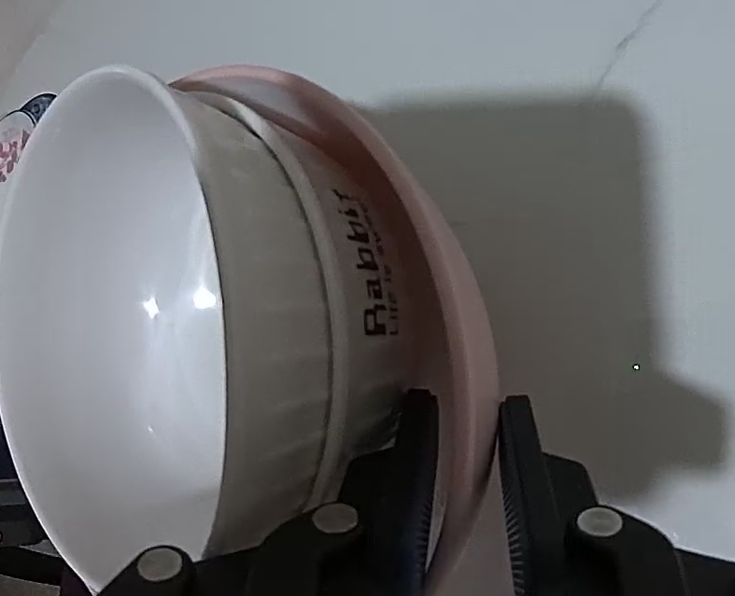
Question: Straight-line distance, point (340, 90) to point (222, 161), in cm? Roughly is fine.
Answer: approx. 14 centimetres

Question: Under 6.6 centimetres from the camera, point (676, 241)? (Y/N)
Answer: N

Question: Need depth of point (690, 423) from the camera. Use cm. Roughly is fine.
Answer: approx. 14 centimetres

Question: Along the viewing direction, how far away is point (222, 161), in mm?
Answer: approx. 94 millimetres

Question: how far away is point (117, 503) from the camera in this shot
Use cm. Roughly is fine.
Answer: approx. 15 centimetres

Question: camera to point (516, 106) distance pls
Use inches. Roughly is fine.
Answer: approx. 7 inches

